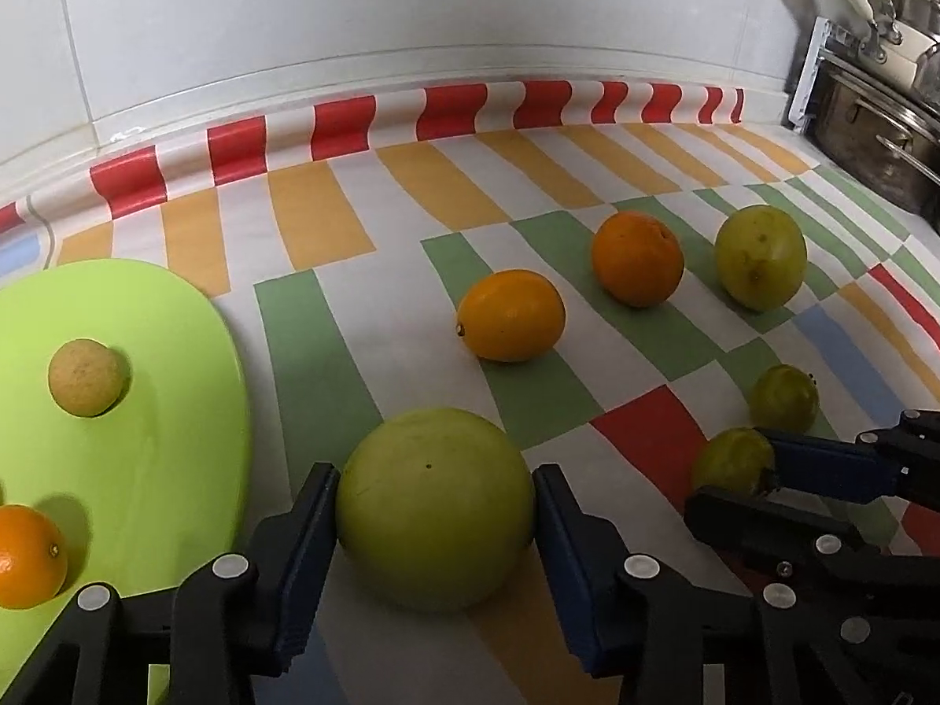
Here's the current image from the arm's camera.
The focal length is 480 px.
If the image were flipped top to bottom before planning, on which side, left or right, would the yellow-green fruit at (758, 259) appear? right
Would the orange oval fruit at (510, 315) need a longer hook than the large green fruit at (433, 507) to pull it in to the camera? yes
Assuming the yellow-green fruit at (758, 259) and the large green fruit at (433, 507) were identical in real size, which would cover more pixels, the yellow-green fruit at (758, 259) or the large green fruit at (433, 507)? the large green fruit
If the image were rotated 180 degrees, which side of the large green fruit at (433, 507) would the yellow-green fruit at (758, 259) be on, left or right? left
